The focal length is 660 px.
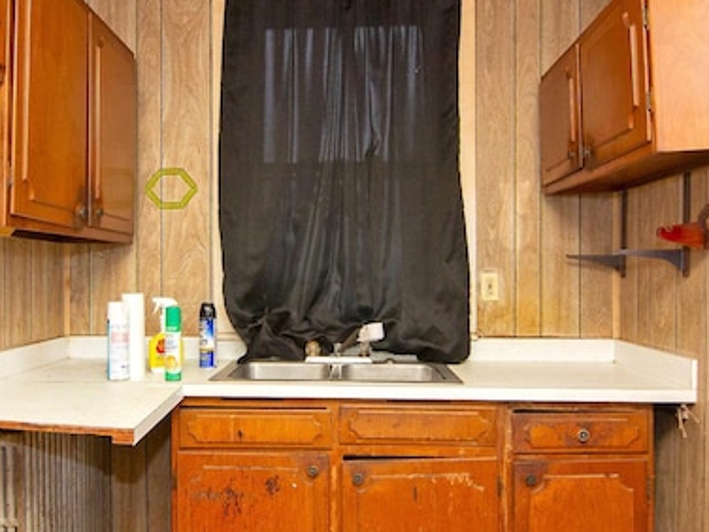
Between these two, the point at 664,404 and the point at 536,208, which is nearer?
the point at 664,404

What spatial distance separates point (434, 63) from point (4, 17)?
1538 millimetres

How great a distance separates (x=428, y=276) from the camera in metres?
2.50

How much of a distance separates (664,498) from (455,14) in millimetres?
1864

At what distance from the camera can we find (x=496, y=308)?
8.55 ft

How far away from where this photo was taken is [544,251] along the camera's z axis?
8.60 ft

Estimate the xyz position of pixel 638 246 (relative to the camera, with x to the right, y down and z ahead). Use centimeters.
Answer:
(100, -7, 244)

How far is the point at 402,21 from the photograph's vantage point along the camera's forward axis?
8.37 ft

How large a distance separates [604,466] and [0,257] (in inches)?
78.3

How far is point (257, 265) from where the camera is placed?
8.14ft

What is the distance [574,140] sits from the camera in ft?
7.33

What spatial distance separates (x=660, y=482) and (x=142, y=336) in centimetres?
178

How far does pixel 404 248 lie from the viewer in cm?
250

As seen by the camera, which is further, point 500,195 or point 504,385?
point 500,195

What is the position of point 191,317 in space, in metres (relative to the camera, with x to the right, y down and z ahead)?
(-0.65, 0.21, 2.55)

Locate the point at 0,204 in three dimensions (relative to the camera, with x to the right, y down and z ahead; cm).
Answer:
(-85, -15, 152)

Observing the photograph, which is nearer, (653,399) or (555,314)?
(653,399)

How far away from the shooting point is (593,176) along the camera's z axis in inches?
83.7

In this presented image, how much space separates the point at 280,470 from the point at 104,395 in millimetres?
571

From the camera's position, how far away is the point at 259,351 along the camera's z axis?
2.43m

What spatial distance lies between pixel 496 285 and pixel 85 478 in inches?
65.7
